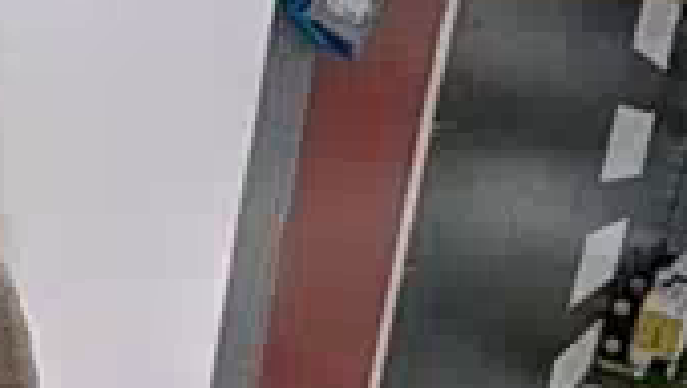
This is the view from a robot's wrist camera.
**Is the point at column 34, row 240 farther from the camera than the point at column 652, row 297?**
No.

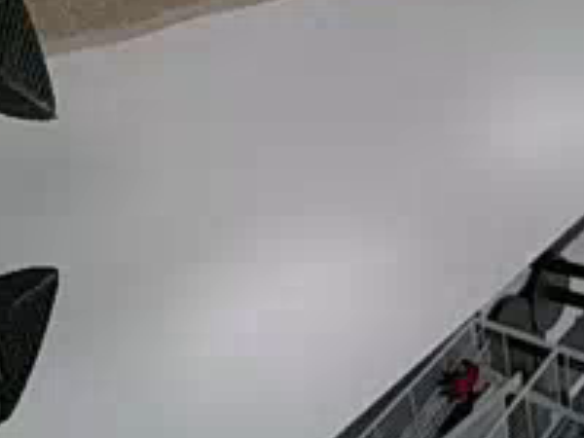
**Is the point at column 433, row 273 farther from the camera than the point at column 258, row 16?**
Yes.

